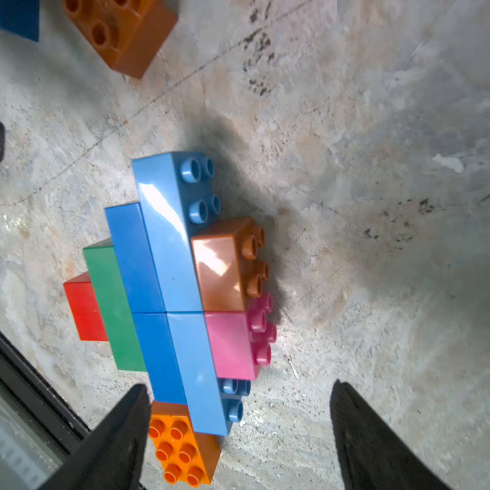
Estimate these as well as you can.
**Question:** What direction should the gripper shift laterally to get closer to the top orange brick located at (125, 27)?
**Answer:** left

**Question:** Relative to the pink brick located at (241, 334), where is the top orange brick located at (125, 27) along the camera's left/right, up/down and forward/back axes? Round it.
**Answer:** left 5 centimetres, up 12 centimetres, back 1 centimetre

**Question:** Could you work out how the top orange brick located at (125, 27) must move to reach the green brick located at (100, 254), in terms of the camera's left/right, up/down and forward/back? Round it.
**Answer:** left 2 centimetres, down 9 centimetres, forward 2 centimetres

